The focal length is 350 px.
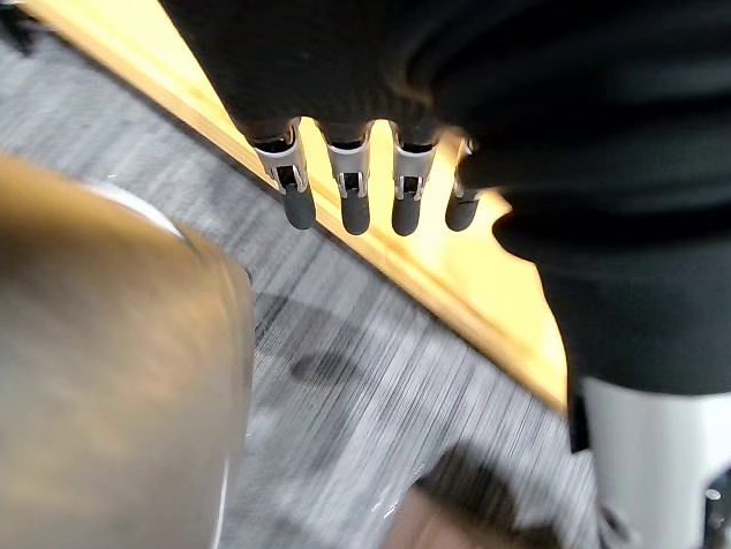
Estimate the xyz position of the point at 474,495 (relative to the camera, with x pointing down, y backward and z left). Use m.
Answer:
(0.369, -0.566, -0.182)

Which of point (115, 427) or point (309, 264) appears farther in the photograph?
point (309, 264)

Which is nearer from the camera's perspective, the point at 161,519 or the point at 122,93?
the point at 161,519

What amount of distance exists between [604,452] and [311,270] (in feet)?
1.566

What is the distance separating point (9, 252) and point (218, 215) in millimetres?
425

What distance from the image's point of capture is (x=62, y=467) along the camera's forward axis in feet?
0.253

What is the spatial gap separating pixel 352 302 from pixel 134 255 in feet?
1.380

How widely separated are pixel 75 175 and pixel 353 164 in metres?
0.478

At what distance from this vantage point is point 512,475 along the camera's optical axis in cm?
59.3

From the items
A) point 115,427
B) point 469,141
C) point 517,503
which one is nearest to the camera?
point 469,141

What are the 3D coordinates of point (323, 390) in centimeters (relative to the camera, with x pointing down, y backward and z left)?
(17.0, -50.6, 6.1)

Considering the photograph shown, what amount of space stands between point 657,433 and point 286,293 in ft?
1.578

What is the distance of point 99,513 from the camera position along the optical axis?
8.2 cm

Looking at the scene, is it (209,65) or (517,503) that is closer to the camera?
(209,65)

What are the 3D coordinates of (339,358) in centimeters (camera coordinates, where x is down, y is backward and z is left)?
(12.6, -52.0, 3.9)

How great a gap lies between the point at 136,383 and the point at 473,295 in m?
0.362

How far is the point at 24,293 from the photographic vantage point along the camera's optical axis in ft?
0.278

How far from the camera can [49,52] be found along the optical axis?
45.2 cm

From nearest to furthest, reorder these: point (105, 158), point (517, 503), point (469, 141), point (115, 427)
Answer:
point (469, 141), point (115, 427), point (105, 158), point (517, 503)

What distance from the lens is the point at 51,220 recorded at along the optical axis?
10.1 cm

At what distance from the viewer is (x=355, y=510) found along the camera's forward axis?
1.641 feet

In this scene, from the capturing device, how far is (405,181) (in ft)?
0.477

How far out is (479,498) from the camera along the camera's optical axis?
56.8 centimetres
